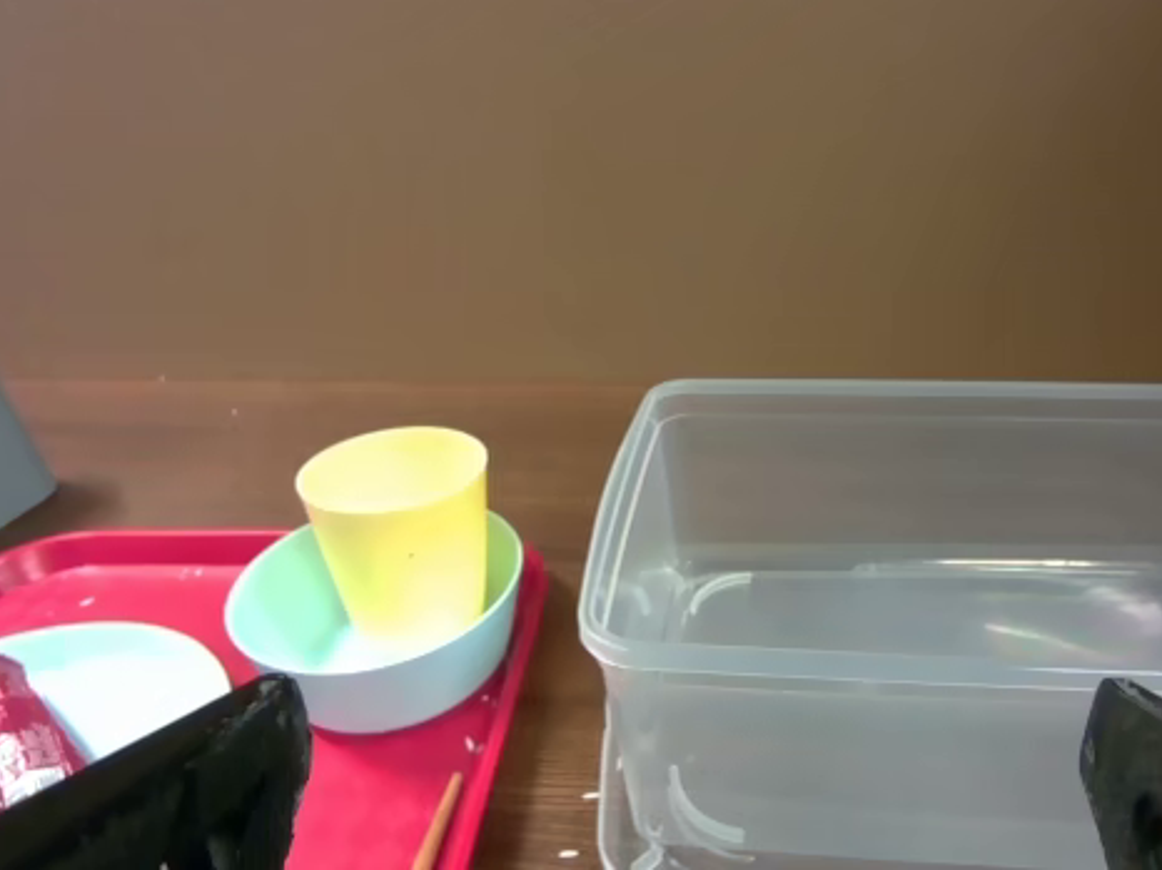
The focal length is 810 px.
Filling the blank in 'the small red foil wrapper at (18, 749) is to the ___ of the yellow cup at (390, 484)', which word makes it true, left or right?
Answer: left
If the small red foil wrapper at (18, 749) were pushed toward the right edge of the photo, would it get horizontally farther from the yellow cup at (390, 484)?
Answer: no
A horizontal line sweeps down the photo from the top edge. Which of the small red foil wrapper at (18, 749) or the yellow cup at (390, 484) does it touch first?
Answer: the yellow cup
